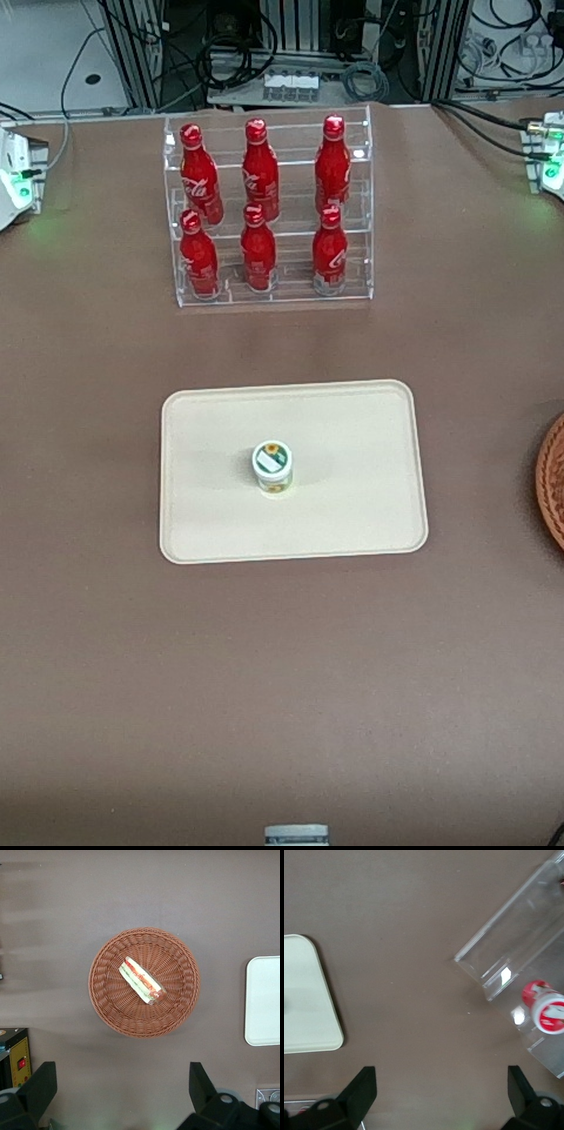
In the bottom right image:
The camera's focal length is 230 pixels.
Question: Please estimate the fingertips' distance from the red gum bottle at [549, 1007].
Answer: It measures 19.3 cm.

